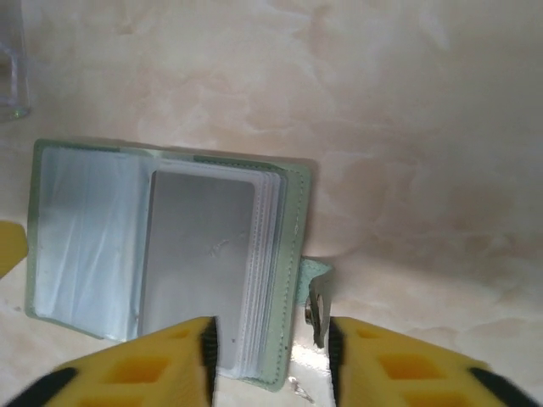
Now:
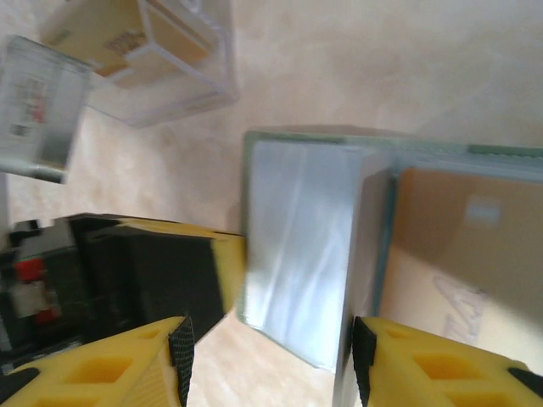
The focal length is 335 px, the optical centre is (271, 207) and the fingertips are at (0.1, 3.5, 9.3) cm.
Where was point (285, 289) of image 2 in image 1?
[72, 273]
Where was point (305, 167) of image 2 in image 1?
[85, 170]
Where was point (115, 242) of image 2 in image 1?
out of view
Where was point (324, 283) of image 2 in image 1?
[103, 262]
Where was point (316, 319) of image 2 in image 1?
[98, 294]
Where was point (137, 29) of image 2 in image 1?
out of view
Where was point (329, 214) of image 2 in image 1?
[105, 208]
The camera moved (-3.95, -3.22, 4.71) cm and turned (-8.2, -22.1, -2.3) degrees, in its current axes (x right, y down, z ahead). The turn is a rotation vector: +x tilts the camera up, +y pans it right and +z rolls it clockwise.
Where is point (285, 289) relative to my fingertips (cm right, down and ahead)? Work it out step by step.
Match in image 1: (72, 273)
Lens distortion: small
Corrected for the turn = (72, 273) rotated by (8.2, 22.1, 2.3) degrees = (221, 214)
Shift in y = 214 − 289 = -75 px
Pixels from centre = 214 − 207 = 7 px
Depth = (focal length × move down − pixels from centre × move ahead) ÷ shift = (335 × (-3.22) − 7 × 4.71) ÷ (-75) = (-1078.7 − 32.97) ÷ (-75) = -1111.67 ÷ (-75) = 14.8 cm
Right of the camera = (x − centre x) × depth ÷ focal length = (285 − 271) × 14.8 ÷ 335 = 0.6 cm
Down from the camera = (y − centre y) × depth ÷ focal length = (289 − 207) × 14.8 ÷ 335 = 3.6 cm
Offset = (right, down, depth) − fingertips = (0.6, 3.6, 14.8) − (0.1, 3.5, 9.3) = (0.5, 0.1, 5.5) cm
Between the fingers? no
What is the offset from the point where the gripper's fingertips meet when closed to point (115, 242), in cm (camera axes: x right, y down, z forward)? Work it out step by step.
Match in image 1: out of view, so can't triangulate
Depth ≈ 12.4 cm
Right of the camera = (x − centre x) × depth ÷ focal length = (115 − 271) × 12.4 ÷ 335 = -5.8 cm
Down from the camera = (y − centre y) × depth ÷ focal length = (242 − 207) × 12.4 ÷ 335 = 1.3 cm
Offset = (right, down, depth) − fingertips = (-5.8, 1.3, 12.4) − (0.1, 3.5, 9.3) = (-5.9, -2.2, 3.1) cm
Between the fingers? no
